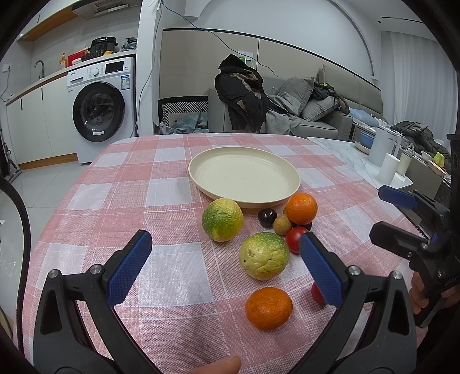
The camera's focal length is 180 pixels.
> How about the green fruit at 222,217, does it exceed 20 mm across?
yes
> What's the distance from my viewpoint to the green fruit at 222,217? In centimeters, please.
About 18.0 cm.
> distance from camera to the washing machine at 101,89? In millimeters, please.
The depth is 920 mm.
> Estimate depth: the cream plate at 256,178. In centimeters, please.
It's 32.7 cm away.
